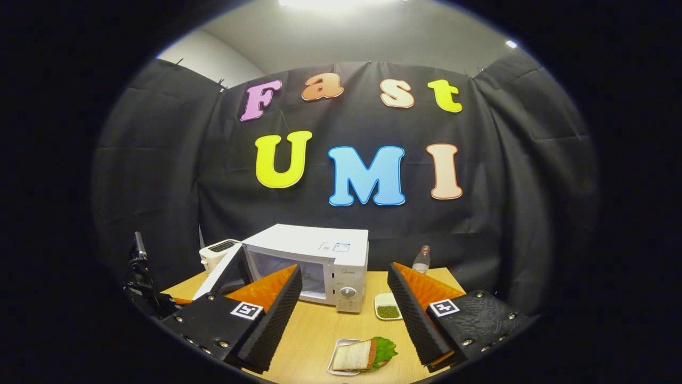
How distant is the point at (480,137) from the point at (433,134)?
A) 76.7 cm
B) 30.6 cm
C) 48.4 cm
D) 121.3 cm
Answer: B
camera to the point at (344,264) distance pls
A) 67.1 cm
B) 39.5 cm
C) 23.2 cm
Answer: B
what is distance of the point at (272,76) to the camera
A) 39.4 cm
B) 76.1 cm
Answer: B
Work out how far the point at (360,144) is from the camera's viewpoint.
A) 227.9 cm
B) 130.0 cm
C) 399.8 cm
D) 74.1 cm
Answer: D
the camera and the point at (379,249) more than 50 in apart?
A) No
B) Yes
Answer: A
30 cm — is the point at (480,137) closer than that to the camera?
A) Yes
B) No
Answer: B
